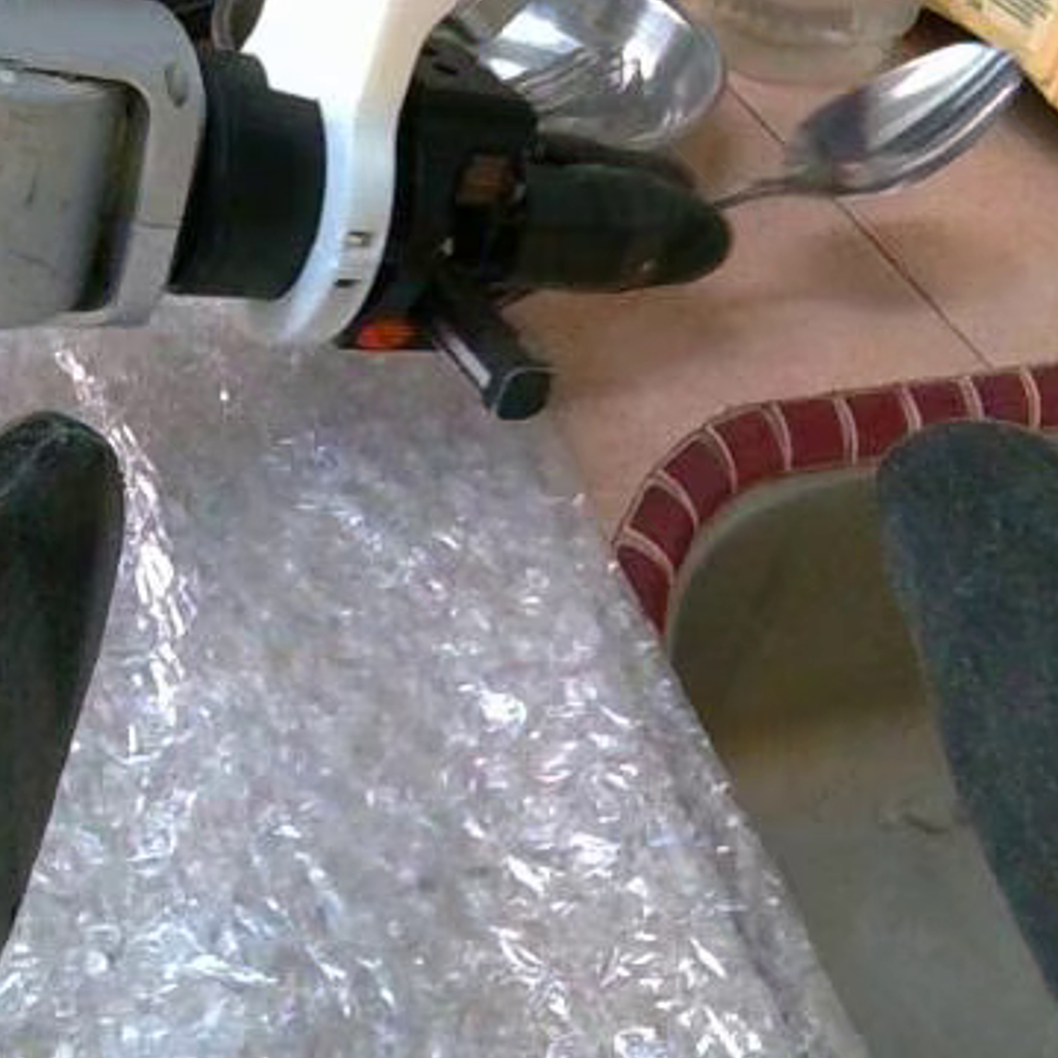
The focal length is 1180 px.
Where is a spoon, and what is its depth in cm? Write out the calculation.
Location: (918, 116)
Endpoints: (845, 95), (892, 190)
Size in pixels = √((892 - 845)² + (190 - 95)²) = 106 px
Actual size ≈ 3.1 cm
Distance = focal length · actual size / size in pixels = 1180 · 3.1 / 106 = 34.5 cm
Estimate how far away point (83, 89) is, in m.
0.188
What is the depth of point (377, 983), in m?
0.170
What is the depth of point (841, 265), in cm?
34.8
